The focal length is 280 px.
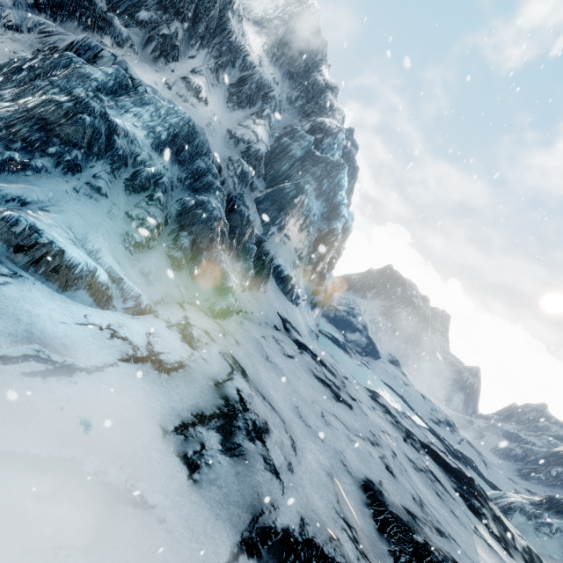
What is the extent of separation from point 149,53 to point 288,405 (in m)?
24.1

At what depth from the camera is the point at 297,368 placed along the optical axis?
42.3ft

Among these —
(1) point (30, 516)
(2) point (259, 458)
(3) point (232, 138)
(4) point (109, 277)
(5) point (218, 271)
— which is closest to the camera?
(1) point (30, 516)

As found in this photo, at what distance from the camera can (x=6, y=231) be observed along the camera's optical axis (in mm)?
5223

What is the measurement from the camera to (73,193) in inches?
290

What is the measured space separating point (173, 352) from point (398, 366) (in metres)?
56.8

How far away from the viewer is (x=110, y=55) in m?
10.9

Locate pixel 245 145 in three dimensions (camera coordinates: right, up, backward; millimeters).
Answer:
(-3014, 11497, -23812)

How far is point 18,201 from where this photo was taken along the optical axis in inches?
234

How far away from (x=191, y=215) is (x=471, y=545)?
15991 millimetres

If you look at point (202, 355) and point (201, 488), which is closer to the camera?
point (201, 488)

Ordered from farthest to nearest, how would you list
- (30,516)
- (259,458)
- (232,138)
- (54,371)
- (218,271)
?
(232,138)
(218,271)
(259,458)
(54,371)
(30,516)

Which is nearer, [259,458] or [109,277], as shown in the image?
[259,458]

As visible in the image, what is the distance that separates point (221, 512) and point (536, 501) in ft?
101

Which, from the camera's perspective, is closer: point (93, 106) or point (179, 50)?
point (93, 106)

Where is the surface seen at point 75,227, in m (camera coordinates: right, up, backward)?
(-4.83, 1.27, -6.59)

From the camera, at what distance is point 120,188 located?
8.59 metres

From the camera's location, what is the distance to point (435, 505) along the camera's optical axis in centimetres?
1167

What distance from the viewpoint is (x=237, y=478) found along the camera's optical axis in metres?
4.85

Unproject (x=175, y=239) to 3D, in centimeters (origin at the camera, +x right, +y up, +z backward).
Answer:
(-361, 142, -959)

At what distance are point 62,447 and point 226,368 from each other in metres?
4.10

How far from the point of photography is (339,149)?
30.7 metres

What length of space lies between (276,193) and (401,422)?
19.2 metres
